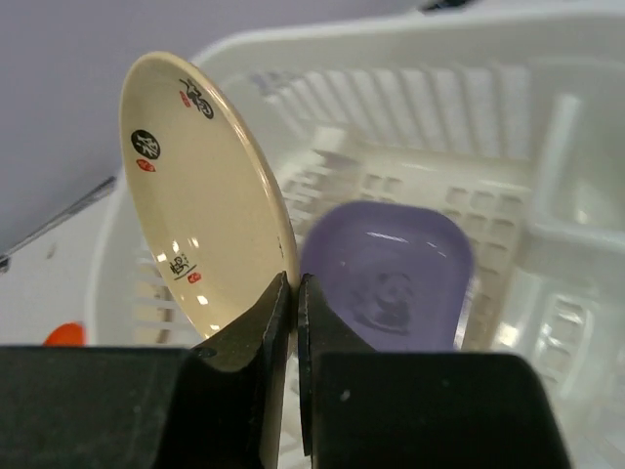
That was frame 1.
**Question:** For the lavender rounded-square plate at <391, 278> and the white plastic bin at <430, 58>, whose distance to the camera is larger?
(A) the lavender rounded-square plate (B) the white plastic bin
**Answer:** A

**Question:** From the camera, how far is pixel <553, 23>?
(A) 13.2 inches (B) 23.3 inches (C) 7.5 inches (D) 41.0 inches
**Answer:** C

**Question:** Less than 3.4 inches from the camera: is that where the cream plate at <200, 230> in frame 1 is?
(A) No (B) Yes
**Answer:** A

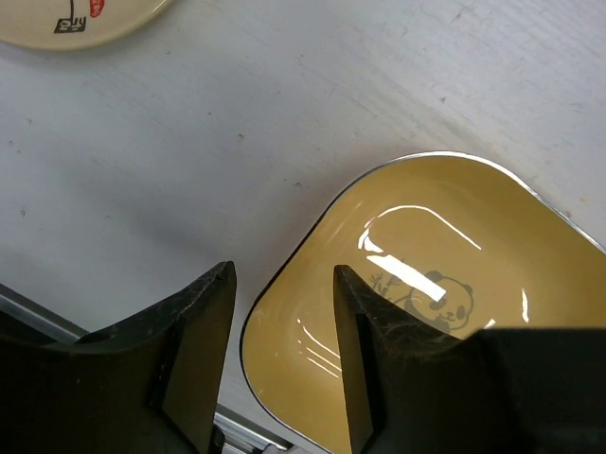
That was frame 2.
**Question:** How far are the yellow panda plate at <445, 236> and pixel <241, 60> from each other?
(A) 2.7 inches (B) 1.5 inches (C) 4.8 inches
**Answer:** C

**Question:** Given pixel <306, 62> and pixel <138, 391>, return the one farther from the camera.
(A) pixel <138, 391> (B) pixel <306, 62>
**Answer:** B

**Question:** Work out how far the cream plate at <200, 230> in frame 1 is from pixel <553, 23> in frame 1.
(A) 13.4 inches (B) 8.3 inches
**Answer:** B

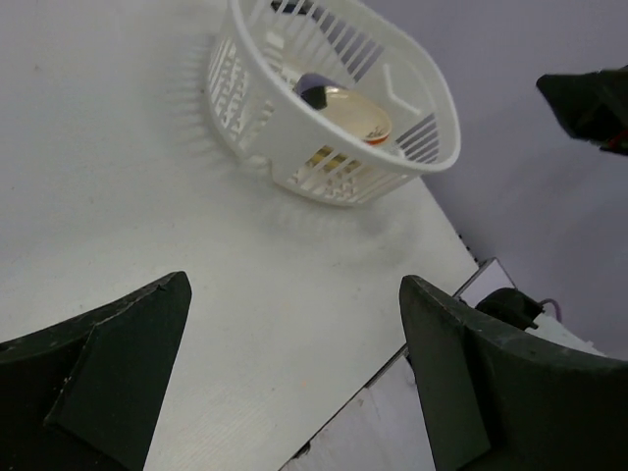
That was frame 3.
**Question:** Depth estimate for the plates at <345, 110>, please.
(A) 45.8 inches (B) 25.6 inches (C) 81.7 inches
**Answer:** B

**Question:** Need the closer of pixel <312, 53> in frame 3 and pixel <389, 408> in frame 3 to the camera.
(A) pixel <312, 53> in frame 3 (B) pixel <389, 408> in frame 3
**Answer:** B

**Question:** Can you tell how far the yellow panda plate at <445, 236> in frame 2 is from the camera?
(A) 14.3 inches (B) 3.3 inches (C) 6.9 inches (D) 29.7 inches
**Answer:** C

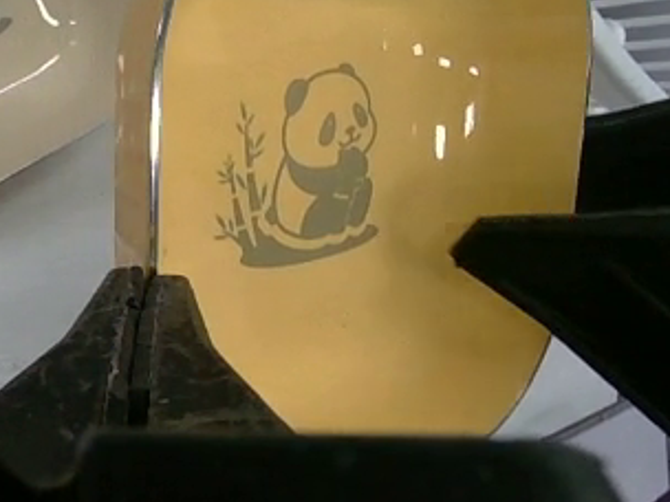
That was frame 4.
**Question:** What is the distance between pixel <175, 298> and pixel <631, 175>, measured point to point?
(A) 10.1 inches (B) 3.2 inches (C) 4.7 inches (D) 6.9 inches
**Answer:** D

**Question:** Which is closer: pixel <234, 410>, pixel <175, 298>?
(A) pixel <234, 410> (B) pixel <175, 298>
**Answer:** A

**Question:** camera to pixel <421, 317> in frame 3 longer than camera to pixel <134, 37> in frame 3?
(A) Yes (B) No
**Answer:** B

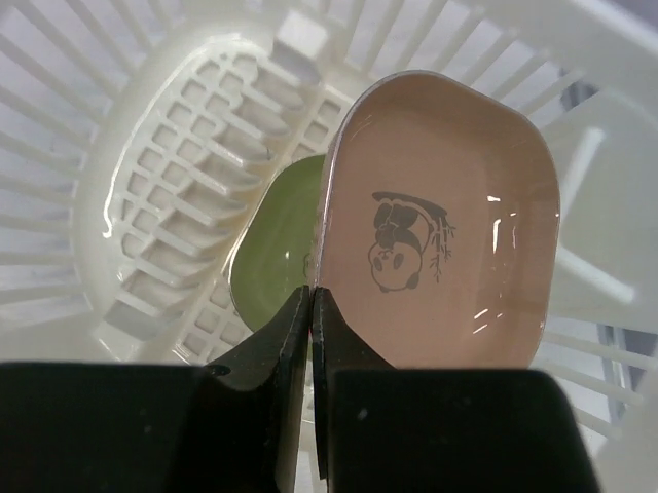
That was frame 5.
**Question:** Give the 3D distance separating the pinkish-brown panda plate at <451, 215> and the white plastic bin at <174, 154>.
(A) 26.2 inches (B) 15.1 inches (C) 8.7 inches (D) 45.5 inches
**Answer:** C

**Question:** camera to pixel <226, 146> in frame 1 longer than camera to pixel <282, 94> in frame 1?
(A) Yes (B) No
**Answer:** B

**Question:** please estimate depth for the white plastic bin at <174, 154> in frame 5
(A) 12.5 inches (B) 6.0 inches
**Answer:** A

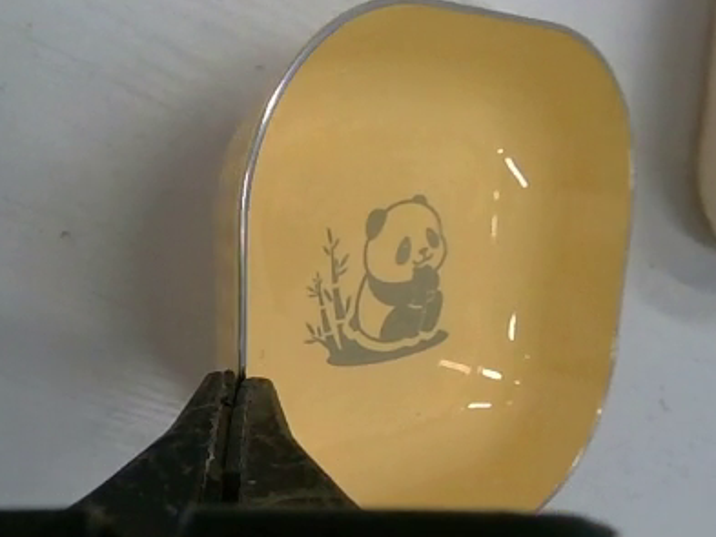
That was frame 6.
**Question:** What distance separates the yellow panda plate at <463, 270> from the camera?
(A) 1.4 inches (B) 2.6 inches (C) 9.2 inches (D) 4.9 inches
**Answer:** C

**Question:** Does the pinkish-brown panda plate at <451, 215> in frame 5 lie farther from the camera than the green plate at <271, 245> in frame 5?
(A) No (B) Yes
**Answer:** A

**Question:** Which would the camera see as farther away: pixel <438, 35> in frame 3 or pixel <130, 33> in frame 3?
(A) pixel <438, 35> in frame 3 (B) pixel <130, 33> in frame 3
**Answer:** A

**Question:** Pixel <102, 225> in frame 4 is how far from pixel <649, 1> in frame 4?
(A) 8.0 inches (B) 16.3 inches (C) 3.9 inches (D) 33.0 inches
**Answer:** B

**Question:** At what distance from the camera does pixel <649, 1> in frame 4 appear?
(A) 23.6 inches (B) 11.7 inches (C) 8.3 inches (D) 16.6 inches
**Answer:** A

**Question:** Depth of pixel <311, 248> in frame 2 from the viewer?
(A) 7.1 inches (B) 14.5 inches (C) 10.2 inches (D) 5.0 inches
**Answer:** A

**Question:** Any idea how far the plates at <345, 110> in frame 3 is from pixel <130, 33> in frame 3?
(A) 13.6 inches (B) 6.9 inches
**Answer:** A

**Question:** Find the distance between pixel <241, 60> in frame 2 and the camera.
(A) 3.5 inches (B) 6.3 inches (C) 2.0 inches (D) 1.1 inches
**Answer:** B

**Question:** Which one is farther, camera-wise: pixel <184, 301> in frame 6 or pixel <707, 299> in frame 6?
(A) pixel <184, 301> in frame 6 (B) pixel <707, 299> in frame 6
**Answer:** B

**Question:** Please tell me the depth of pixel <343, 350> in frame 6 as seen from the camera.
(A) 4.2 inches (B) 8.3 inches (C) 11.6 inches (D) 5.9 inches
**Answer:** B

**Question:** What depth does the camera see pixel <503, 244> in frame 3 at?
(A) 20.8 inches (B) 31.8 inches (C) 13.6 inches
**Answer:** B

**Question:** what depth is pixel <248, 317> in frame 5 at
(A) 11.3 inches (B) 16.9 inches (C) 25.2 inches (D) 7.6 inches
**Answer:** A

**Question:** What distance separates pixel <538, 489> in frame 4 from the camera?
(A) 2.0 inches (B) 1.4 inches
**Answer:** B

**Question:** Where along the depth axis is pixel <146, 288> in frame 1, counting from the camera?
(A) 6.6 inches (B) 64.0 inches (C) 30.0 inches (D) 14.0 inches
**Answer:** D

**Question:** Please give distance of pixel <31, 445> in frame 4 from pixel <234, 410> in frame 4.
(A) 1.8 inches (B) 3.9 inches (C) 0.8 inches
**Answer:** C

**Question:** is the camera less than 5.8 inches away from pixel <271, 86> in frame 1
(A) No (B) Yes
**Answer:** A

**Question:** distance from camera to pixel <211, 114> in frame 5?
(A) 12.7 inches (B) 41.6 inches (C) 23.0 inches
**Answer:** A

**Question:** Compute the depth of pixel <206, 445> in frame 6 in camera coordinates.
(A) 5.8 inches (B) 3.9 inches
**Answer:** B

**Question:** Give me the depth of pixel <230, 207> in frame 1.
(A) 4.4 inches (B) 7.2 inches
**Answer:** B

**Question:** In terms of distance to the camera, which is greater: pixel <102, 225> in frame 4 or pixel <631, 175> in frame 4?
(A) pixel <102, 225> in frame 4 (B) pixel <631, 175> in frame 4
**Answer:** A

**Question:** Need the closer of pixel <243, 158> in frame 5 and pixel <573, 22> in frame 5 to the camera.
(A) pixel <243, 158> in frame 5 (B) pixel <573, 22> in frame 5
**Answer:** B

